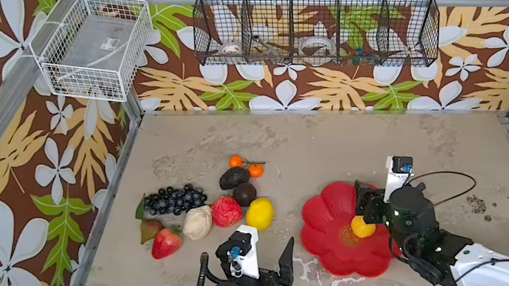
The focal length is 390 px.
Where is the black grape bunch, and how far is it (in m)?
(167, 200), 0.974 m
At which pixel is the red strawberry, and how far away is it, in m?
(167, 242), 0.913 m
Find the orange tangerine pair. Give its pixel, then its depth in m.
(256, 169), 1.058 m
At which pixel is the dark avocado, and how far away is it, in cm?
(229, 178), 102.1 cm
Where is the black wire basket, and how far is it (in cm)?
(396, 19), 98.1 cm
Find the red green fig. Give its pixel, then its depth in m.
(150, 227), 0.935 m
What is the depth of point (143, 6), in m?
0.913
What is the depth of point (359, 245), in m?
0.951
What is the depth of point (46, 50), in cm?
77.5
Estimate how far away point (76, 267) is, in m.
0.960
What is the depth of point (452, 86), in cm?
118.3
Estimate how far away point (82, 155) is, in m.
0.979
